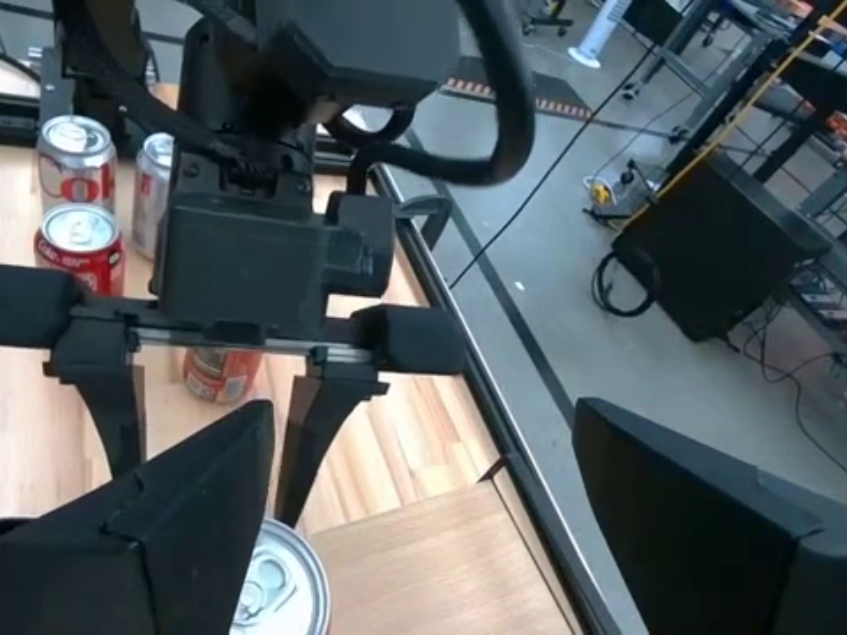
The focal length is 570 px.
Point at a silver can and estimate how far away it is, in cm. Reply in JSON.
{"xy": [156, 157], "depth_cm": 52.8}
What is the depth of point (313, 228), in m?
0.168
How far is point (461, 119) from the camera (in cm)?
308.7
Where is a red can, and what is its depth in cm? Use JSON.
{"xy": [217, 369], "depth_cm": 48.1}
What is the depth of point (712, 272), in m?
2.305
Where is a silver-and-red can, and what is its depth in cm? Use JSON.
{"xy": [76, 161], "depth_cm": 49.6}
